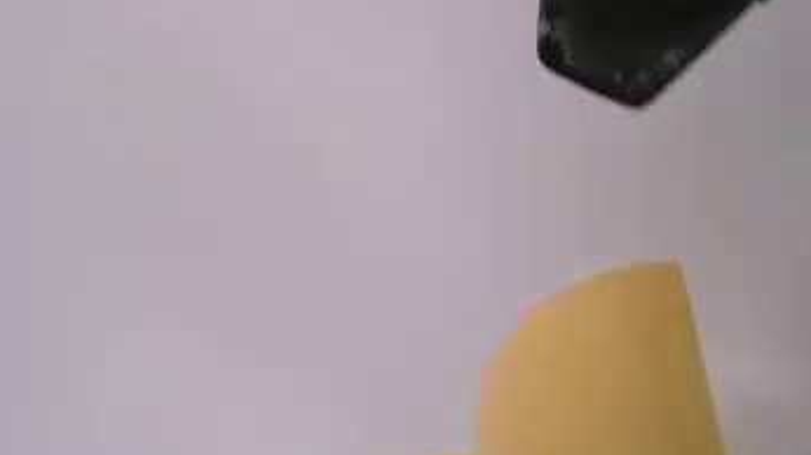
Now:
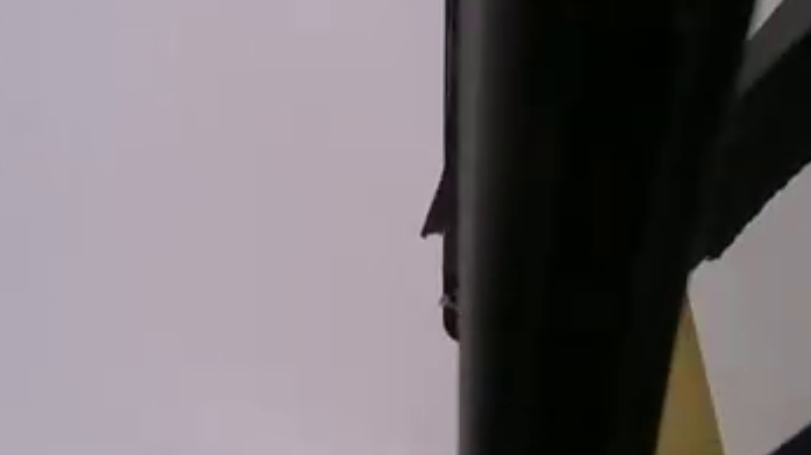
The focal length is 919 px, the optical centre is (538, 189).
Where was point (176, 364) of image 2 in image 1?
[167, 250]
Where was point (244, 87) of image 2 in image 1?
out of view
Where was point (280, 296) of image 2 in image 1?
[272, 188]
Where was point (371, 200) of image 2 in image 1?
[364, 101]
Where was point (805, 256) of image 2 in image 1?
[773, 163]
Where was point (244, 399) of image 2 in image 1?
[235, 283]
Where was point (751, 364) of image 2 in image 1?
[720, 258]
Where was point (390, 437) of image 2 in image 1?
[377, 319]
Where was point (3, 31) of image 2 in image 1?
out of view
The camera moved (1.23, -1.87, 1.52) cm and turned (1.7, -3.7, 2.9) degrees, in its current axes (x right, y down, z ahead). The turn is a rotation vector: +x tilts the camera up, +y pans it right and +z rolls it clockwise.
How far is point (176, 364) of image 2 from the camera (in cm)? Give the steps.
Same point in image 1: (167, 250)
Lens distortion: small
Corrected for the turn = (167, 250) rotated by (-1.7, 3.7, -2.9) degrees = (238, 293)
Shift in y = 293 - 364 = -71 px
Pixels from centre = 293 - 189 = 104 px
Depth = (focal length * move down - pixels from centre * move ahead) / shift = (919 * (-1.87) - 104 * 1.52) / (-71) = (-1718.53 - 158.08) / (-71) = -1876.61 / (-71) = 26.4 cm
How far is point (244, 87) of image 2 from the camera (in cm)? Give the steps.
Same point in image 1: out of view, so can't triangulate
Depth by eye: about 28.2 cm
